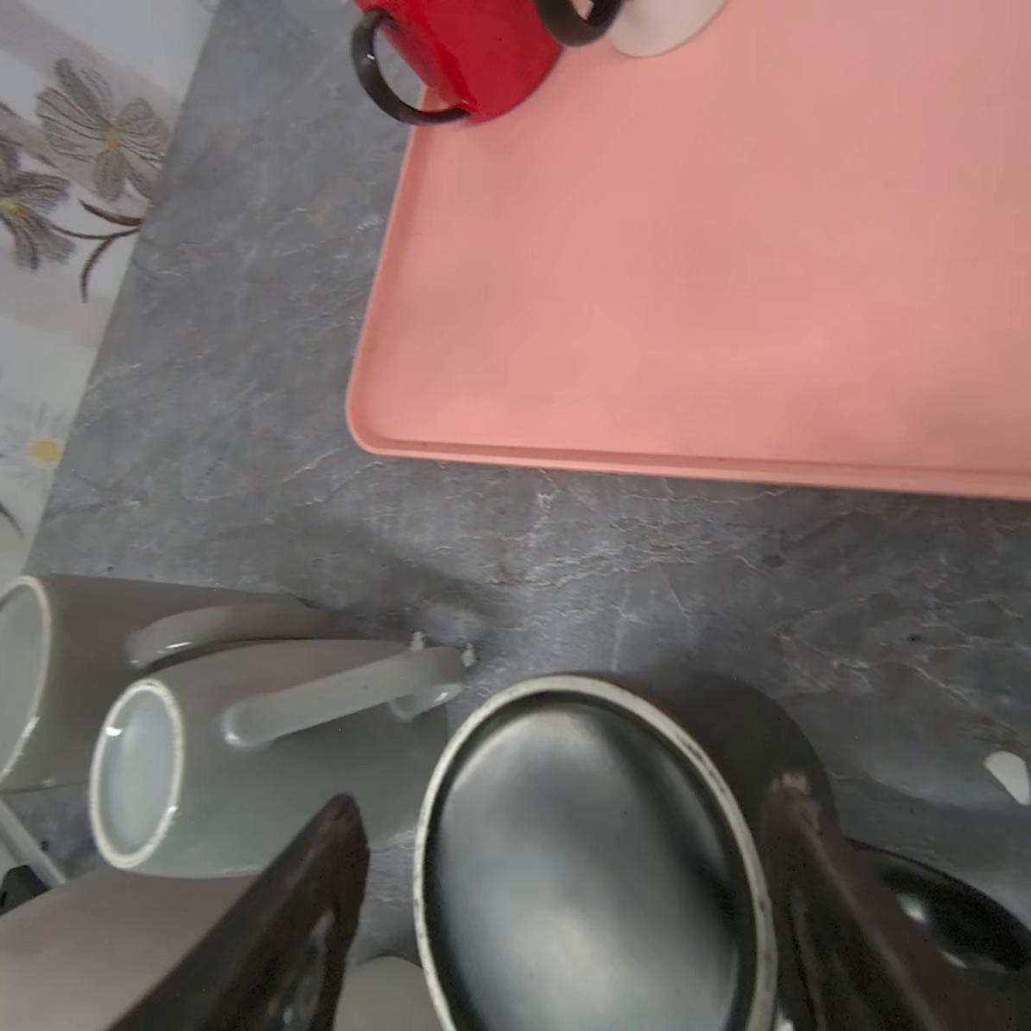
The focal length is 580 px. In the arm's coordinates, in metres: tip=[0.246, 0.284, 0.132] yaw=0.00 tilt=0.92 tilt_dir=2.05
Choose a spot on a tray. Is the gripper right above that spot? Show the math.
Tray: pixel (907, 245)
Going straight down, the gripper lands at: (745, 760)
Offset right in the picture: about 0.073 m
Offset up in the picture: about 0.156 m
Picture right, in the arm's axes = (cos(yaw), sin(yaw)) = (cos(0.00), sin(0.00)) = (1.000, 0.000)
Picture up, in the arm's axes = (-sin(yaw), cos(yaw)) = (0.000, 1.000)
Move = offset right * picture right + offset up * picture up = 0.073 * (1.000, 0.000) + 0.156 * (0.000, 1.000) = (0.073, 0.156) m
New position = tip + move = (0.246, 0.284) + (0.073, 0.156) = (0.319, 0.440) m
Length of the move = sqrt(0.073^2 + 0.156^2) = 0.172 m
Lined up (within 0.02 m)? 0.172 >= 0.02, so no
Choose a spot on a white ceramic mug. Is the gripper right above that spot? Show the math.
White ceramic mug: pixel (259, 728)
Going straight down, the gripper lands at: (745, 760)
Offset right in the picture: about -0.129 m
Offset up in the picture: about 0.011 m
Picture right, in the arm's axes = (cos(yaw), sin(yaw)) = (cos(0.00), sin(0.00)) = (1.000, 0.000)
Picture up, in the arm's axes = (-sin(yaw), cos(yaw)) = (0.000, 1.000)
Move = offset right * picture right + offset up * picture up = -0.129 * (1.000, 0.000) + 0.011 * (0.000, 1.000) = (-0.129, 0.011) m
New position = tip + move = (0.246, 0.284) + (-0.129, 0.011) = (0.117, 0.295) m
Length of the move = sqrt((-0.129)^2 + 0.011^2) = 0.129 m
Lined up (within 0.02 m)? 0.129 >= 0.02, so no
